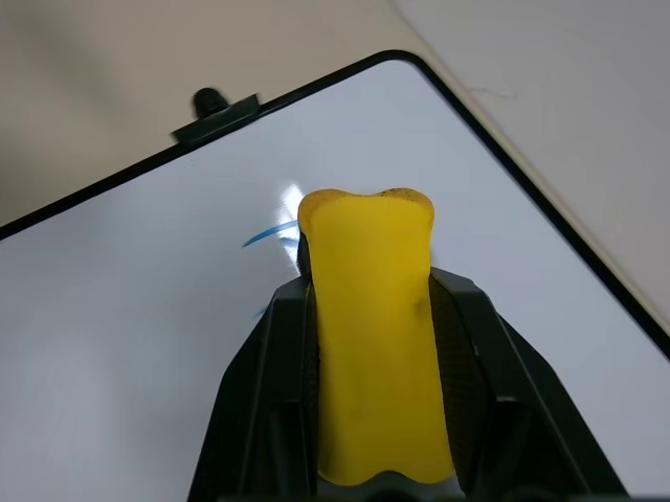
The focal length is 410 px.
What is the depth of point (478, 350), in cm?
6.8
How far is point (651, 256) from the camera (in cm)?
12.5
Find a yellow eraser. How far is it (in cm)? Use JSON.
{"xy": [382, 424], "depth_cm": 8.5}
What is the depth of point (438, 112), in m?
0.140
